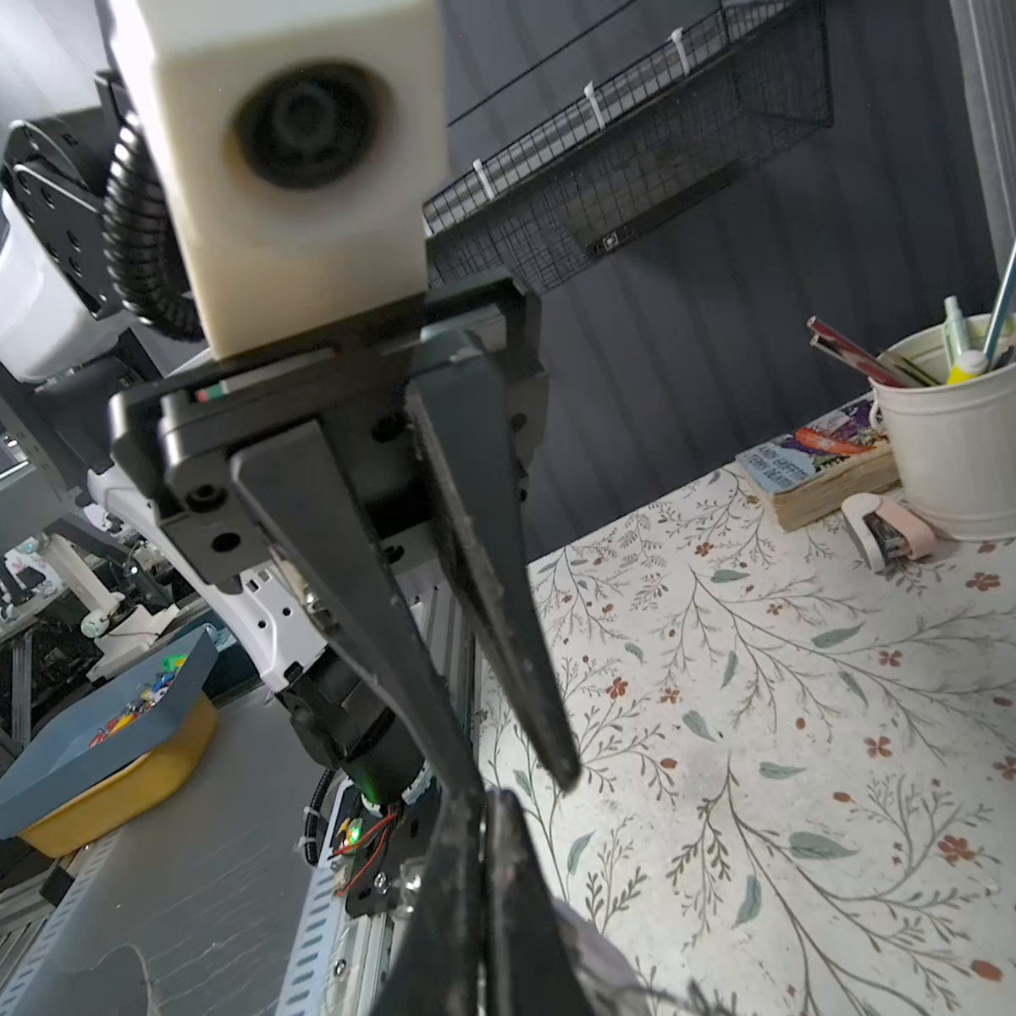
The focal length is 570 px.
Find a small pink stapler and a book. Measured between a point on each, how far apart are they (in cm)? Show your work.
Small pink stapler: at (890, 534), depth ≈ 40.8 cm
Book: at (828, 460), depth ≈ 50.0 cm
Gap across the image ≈ 5.6 cm
Depth gap = 50.0 - 40.8 = 9.2 cm
Distance = √(gap across the image² + depth gap²) = √(5.6² + 9.2²) = 10.8 cm
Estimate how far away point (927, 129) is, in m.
0.591
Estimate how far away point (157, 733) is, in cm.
64.8
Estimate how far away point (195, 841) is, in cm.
58.2
